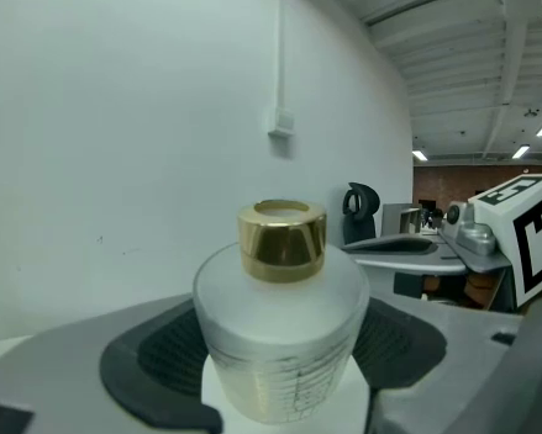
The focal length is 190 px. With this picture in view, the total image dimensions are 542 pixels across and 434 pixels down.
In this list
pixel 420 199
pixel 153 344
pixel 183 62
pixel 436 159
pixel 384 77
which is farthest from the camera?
pixel 420 199

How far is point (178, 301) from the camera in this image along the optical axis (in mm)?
72

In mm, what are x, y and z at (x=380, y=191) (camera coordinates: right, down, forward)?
(767, -171, 1170)

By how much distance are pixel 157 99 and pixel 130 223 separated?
319 mm

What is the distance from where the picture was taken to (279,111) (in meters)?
0.56

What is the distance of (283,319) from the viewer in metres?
0.06

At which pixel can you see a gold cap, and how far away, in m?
(283, 239), 0.059 m

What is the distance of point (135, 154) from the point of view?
379 millimetres

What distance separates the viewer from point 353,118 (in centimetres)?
90.3

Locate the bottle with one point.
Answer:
(280,349)

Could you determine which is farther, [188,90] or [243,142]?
[243,142]

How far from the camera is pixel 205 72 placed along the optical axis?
43.8 cm

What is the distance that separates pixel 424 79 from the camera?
152.0 cm

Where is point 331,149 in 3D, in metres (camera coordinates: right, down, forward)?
(0.278, -0.310, 0.797)

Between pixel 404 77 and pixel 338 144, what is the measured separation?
78.90 inches

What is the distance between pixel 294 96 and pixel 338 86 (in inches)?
14.81

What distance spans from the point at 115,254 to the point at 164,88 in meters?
0.44

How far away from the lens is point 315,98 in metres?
0.71

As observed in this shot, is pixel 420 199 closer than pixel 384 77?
No
